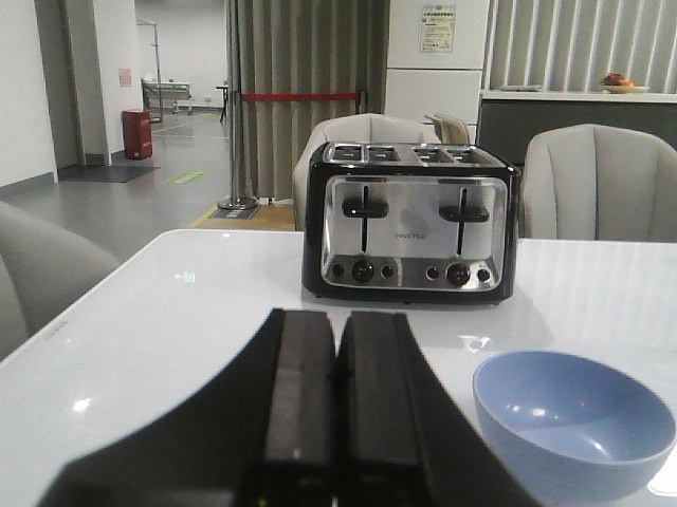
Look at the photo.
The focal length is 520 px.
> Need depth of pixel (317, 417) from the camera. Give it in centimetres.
8.2 centimeters
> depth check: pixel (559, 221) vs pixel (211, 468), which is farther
pixel (559, 221)
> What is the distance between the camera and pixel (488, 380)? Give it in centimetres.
41.5 centimeters
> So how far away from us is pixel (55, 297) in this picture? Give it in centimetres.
67.8 centimeters
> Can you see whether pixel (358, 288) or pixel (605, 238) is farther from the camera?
pixel (605, 238)
